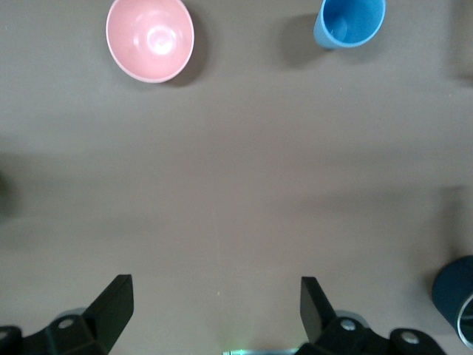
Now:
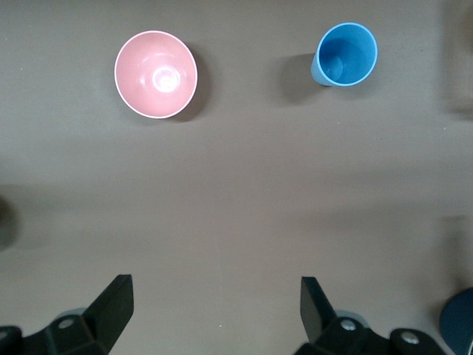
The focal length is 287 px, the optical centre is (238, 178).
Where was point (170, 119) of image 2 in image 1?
[166, 84]
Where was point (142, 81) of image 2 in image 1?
[136, 42]
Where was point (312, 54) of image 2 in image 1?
[316, 13]
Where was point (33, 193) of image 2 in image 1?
[26, 161]
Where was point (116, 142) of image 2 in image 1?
[110, 108]
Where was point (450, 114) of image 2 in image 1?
[456, 80]
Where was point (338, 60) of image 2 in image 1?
[343, 20]
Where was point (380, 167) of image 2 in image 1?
[382, 135]
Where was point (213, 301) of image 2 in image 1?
[211, 269]
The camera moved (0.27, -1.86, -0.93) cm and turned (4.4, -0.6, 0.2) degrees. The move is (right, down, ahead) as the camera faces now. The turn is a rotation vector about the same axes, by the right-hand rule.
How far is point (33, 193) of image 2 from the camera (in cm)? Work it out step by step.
In image 1: (26, 161)
Lens distortion: small
Without the rotation = (26, 161) rotated by (-4.4, 0.6, -0.2) degrees = (31, 184)
Shift in y = 184 - 193 = -9 px, too small to triangulate
Depth by eye ≈ 56.6 cm
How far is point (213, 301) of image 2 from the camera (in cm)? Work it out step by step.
In image 1: (211, 269)
Lens distortion: small
Without the rotation = (211, 269) rotated by (-4.4, 0.6, -0.2) degrees = (214, 294)
Shift in y = 294 - 301 = -7 px, too small to triangulate
Depth by eye ≈ 59.2 cm
